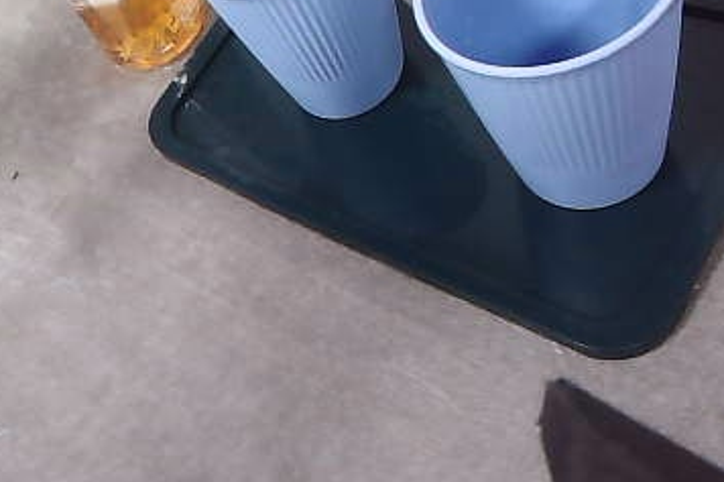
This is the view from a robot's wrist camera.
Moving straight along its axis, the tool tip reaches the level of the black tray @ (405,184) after 0.268 m.
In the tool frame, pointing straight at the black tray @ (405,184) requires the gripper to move down.
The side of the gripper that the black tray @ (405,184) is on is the right.
